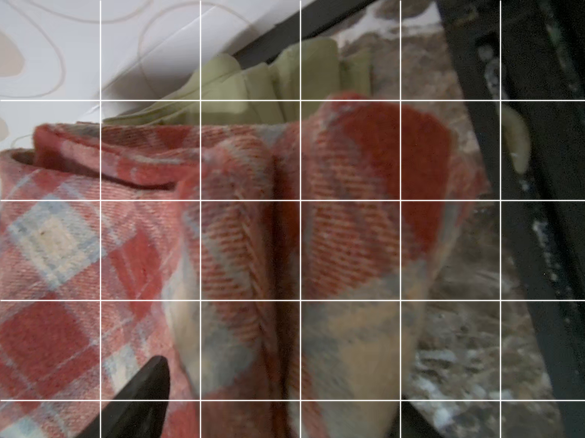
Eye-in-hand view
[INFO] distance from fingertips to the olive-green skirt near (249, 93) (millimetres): 124
